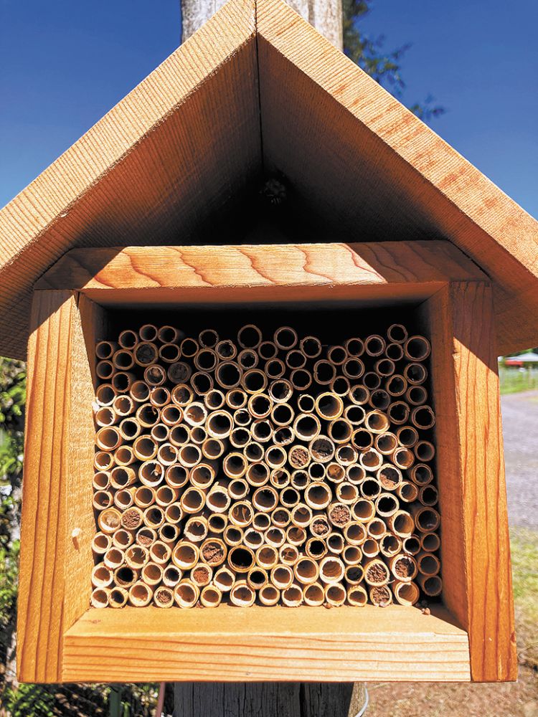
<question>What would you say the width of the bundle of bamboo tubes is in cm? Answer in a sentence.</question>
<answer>The width across the bundle of bamboo tubes works out to 15.1cm.</answer>
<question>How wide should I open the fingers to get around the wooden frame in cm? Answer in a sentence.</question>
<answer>The real-world width of the wooden frame is close to 19.4cm.</answer>
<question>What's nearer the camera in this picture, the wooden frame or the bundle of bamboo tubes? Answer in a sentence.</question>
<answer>Of the two, the wooden frame and the bundle of bamboo tubes, the one nearest the camera is the wooden frame.</answer>
